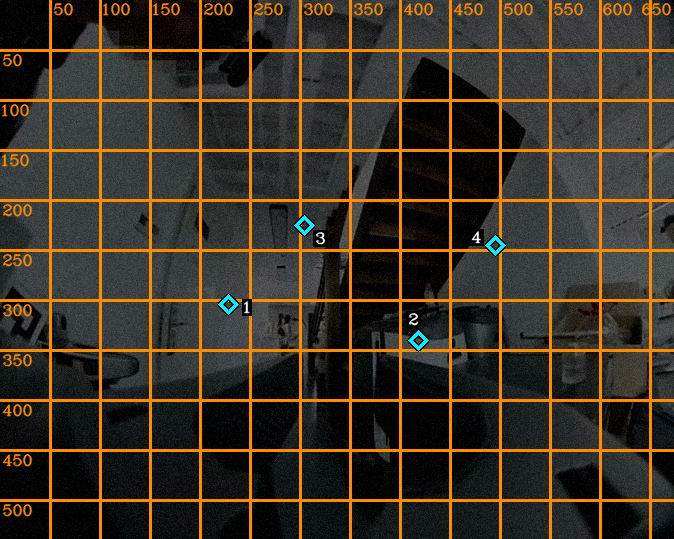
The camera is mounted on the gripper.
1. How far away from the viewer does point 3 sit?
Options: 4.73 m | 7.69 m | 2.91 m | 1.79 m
2.91 m
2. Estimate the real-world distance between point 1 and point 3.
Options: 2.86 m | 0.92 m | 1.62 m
1.62 m
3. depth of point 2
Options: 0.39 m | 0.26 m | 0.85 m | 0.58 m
0.85 m
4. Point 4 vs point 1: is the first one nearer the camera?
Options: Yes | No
Yes
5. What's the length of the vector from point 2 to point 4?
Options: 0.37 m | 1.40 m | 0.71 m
1.40 m
